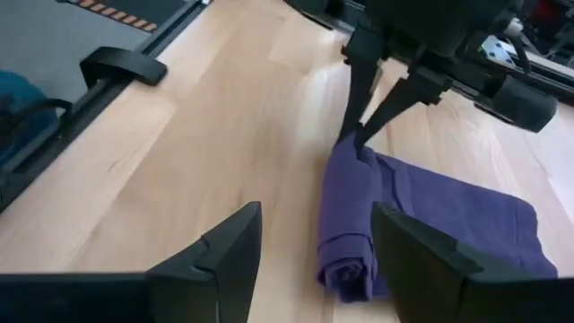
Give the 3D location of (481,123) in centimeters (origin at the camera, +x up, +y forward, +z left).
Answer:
(4.8, 34.9, -23.3)

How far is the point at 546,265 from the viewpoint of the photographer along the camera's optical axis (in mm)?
229

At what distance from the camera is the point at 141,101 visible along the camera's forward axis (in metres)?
0.220

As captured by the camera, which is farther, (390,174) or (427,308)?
(390,174)

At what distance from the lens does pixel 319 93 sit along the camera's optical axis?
29.2 centimetres

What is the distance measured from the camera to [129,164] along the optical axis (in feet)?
0.607

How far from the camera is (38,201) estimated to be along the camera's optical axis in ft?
0.511

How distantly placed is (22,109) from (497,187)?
0.376 metres

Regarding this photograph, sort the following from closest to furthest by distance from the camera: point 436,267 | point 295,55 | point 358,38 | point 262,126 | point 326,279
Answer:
1. point 436,267
2. point 326,279
3. point 358,38
4. point 262,126
5. point 295,55

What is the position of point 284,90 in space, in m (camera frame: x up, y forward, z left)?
(0.069, 0.279, 0.003)

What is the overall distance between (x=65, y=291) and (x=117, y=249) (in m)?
0.136

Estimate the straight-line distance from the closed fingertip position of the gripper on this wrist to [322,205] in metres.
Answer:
0.083

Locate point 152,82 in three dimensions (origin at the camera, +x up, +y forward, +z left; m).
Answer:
(0.064, 0.231, 0.107)

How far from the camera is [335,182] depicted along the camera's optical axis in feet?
0.652

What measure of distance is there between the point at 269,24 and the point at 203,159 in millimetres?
224

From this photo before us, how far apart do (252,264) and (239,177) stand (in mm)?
116

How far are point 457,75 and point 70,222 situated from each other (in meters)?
0.242

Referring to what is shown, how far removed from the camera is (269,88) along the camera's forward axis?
27.4 cm

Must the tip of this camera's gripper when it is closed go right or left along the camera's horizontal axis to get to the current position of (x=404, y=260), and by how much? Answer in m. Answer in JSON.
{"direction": "right", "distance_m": 0.021}

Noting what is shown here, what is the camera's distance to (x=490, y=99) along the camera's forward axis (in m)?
0.172

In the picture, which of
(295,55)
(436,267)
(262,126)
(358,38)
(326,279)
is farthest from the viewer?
(295,55)

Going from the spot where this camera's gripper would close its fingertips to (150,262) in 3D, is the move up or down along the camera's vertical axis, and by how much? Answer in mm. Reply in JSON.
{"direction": "down", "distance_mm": 34}

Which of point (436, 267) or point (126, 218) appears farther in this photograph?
point (126, 218)

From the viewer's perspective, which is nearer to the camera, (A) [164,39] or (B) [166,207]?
(B) [166,207]

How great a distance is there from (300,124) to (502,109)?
0.471 feet

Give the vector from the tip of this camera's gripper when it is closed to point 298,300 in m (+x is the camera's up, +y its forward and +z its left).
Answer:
(-0.058, 0.054, 0.005)

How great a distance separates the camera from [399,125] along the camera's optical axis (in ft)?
0.976
